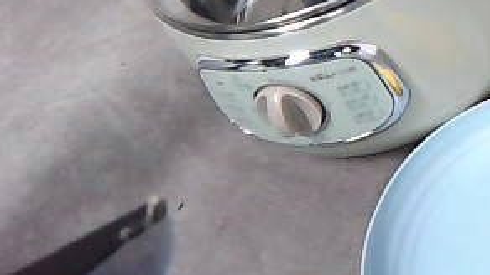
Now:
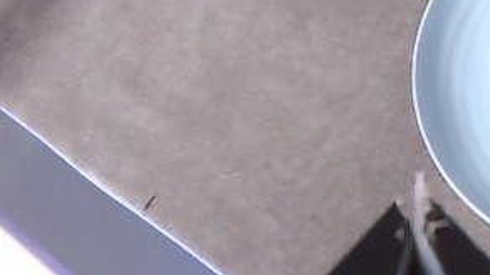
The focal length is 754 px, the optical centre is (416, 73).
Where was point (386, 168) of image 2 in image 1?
out of view
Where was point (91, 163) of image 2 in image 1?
out of view
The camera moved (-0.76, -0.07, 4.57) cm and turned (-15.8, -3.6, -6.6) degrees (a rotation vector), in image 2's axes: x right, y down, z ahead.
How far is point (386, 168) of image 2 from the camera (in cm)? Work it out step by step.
Match in image 1: out of view, so can't triangulate
Estimated depth ≈ 38.0 cm
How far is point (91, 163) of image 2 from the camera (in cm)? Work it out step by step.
Match in image 1: out of view, so can't triangulate
Estimated depth ≈ 44.1 cm
